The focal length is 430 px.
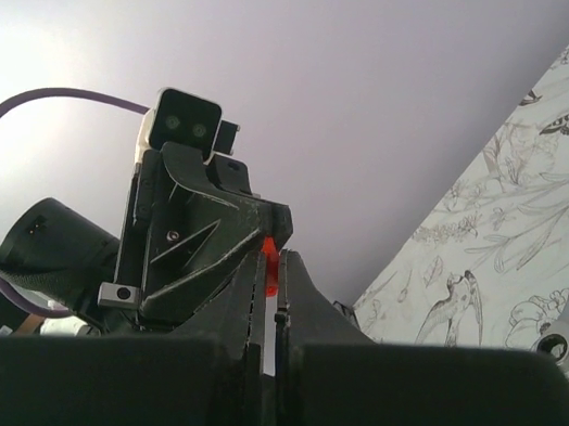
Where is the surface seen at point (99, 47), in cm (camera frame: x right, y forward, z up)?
(-28.5, 64.4, 25.5)

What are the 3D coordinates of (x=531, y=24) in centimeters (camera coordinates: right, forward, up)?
(36.4, 62.6, 27.8)

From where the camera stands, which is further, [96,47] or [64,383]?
[96,47]

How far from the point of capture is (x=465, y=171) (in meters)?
0.657

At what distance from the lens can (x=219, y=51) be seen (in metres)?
0.645

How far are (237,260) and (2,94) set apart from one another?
2.299 feet

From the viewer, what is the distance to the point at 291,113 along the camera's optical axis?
2.210 ft

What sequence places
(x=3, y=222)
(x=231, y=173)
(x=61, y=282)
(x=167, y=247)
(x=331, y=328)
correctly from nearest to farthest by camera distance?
(x=331, y=328)
(x=167, y=247)
(x=231, y=173)
(x=61, y=282)
(x=3, y=222)

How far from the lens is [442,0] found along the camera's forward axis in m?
0.618

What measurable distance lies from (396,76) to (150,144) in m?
0.493

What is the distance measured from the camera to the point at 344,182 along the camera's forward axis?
2.323 ft

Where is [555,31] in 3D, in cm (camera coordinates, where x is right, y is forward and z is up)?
(40.0, 62.9, 26.8)

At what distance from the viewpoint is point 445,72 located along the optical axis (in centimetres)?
65.0

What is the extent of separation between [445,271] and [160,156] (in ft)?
1.404

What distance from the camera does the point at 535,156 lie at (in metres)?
0.528

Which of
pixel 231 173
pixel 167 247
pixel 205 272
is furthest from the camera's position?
pixel 231 173

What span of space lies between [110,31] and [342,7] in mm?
351

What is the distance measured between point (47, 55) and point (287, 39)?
0.374 meters

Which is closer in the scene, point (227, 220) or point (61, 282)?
point (227, 220)

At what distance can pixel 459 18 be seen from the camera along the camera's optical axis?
2.051 feet

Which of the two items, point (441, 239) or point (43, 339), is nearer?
point (43, 339)

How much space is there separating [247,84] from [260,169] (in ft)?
0.451

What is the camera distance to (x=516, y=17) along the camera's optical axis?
624 millimetres
